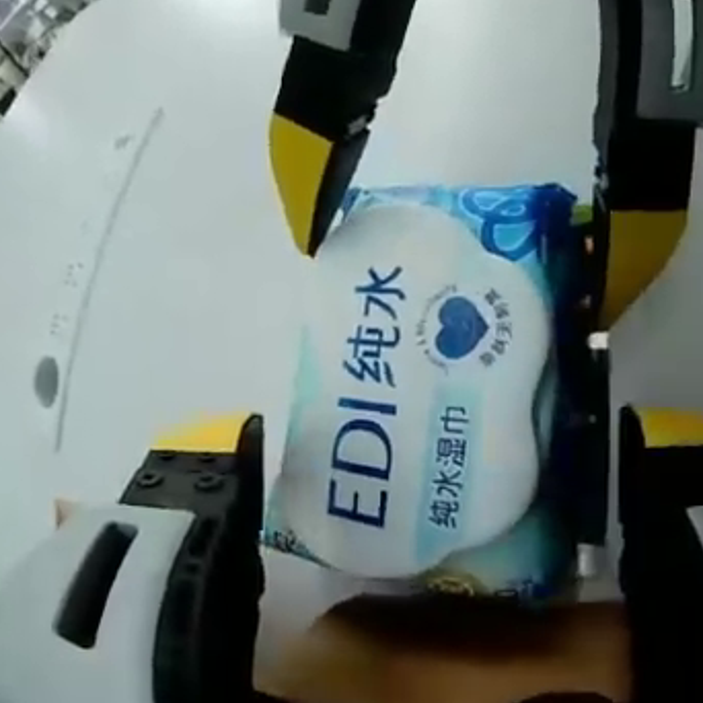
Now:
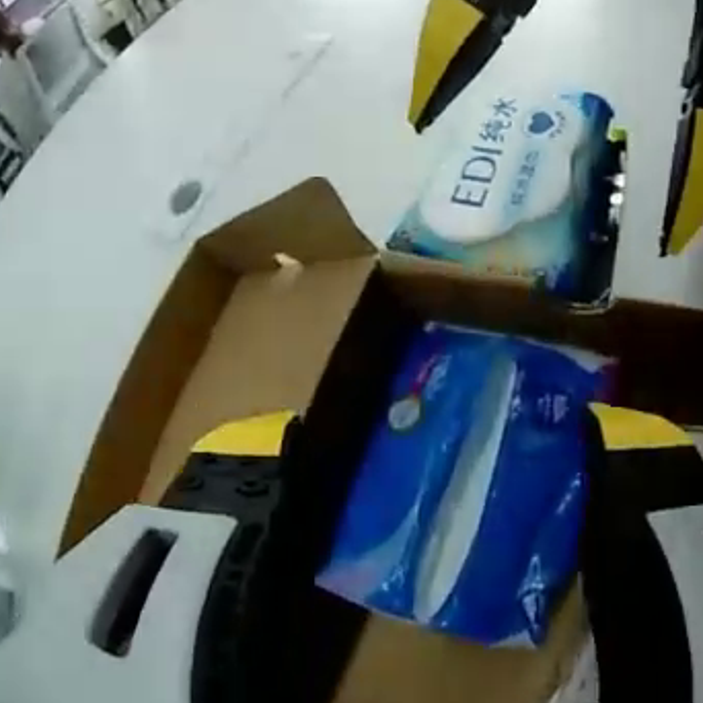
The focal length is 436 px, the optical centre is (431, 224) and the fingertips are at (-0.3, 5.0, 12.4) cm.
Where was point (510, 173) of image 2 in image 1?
[421, 457]
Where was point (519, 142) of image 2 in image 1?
[424, 381]
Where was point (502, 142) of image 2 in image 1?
[391, 384]
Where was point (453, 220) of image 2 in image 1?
[340, 553]
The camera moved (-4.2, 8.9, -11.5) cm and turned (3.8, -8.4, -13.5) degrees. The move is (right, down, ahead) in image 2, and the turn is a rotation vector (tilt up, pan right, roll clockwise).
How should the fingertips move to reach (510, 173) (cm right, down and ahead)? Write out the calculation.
In image 1: (421, 457)
Lens distortion: significant, but it mostly cancels in the depth
Without the rotation = (421, 457) rotated by (-3.8, 8.4, 13.5) degrees = (426, 493)
Disparity in y = 493 - 173 = 320 px
Pixels from centre = 493 - 224 = 269 px
Depth = (focal length · move down - pixels from centre · move ahead) / disparity = (436 · 8.9 - 269 · (-11.5)) / 320 = (3880.4 - (-3093.5)) / 320 = 6973.9 / 320 = 21.8 cm
Right of the camera = (x - centre x) · depth / focal length = (510 - 431) · 21.8 / 436 = 4.0 cm
Down from the camera = (y - centre y) · depth / focal length = (173 - 224) · 21.8 / 436 = -2.5 cm
Offset = (right, down, depth) - fingertips = (4.0, -2.5, 21.8) - (-0.3, 5.0, 12.4) = (4.3, -7.5, 9.4) cm
Would the fingertips close on that exact spot? no
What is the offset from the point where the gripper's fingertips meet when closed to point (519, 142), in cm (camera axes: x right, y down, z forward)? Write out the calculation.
In image 1: (424, 381)
Lens distortion: small
Without the rotation = (424, 381) rotated by (-3.8, 8.4, 13.5) degrees = (447, 416)
Disparity in y = 416 - 142 = 274 px
Pixels from centre = 416 - 224 = 192 px
Depth = (focal length · move down - pixels from centre · move ahead) / disparity = (436 · 8.9 - 192 · (-11.5)) / 274 = (3880.4 - (-2208)) / 274 = 6088.4 / 274 = 22.2 cm
Right of the camera ≈ 4.6 cm
Down from the camera ≈ -4.3 cm
Offset = (right, down, depth) - fingertips = (4.6, -4.3, 22.2) - (-0.3, 5.0, 12.4) = (4.9, -9.3, 9.8) cm
Would the fingertips close on that exact spot? no
